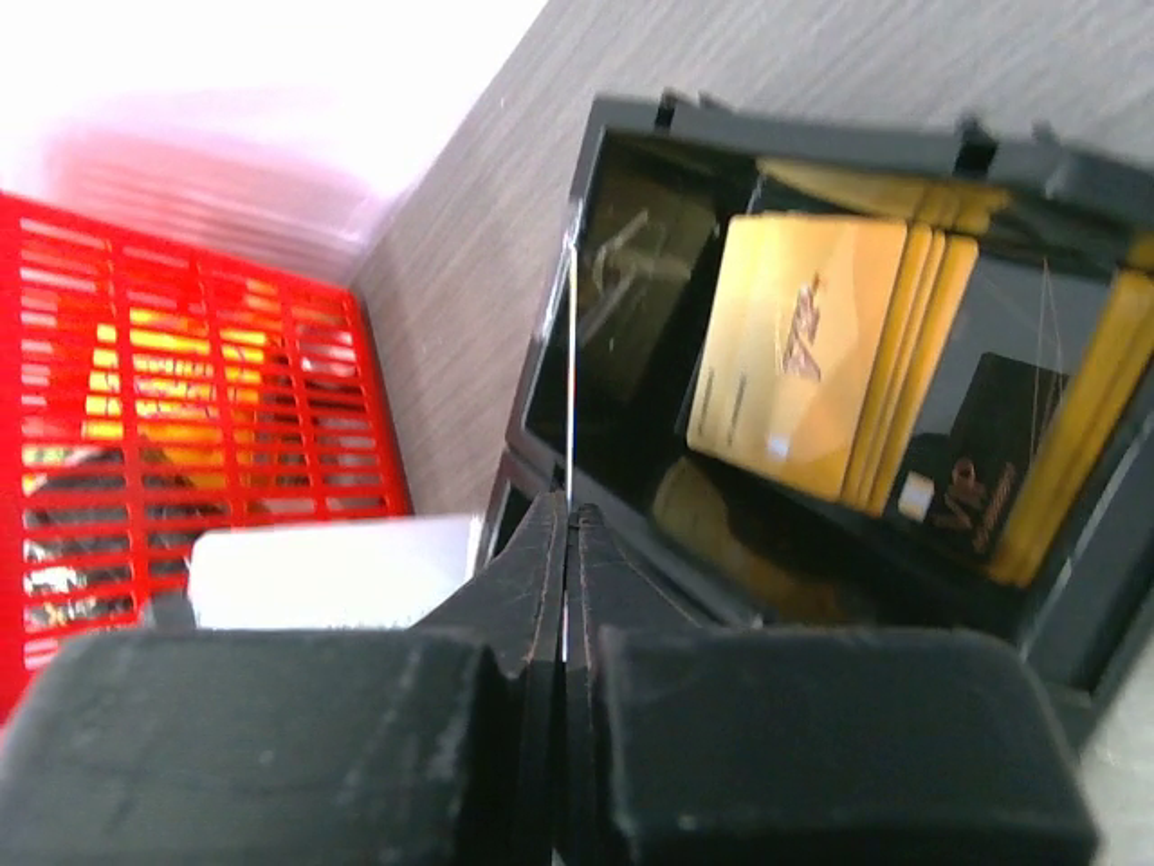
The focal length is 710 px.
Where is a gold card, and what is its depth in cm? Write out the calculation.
Location: (815, 284)
Endpoints: (757, 473), (821, 218)
Span in pixels = sqrt((821 - 757)^2 + (473 - 218)^2) = 263 px
Actual span: about 8.6 cm
Depth = focal length * actual span / span in pixels = 710 * 8.6 / 263 = 23.2 cm
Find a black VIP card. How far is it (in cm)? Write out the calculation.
Location: (960, 479)
Endpoints: (932, 540), (1013, 359)
Span in pixels = sqrt((1013 - 932)^2 + (540 - 359)^2) = 198 px
Actual span: about 5.5 cm
Depth = focal length * actual span / span in pixels = 710 * 5.5 / 198 = 19.7 cm
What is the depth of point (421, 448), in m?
0.468
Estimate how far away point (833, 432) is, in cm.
22.1
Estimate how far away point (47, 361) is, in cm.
35.3
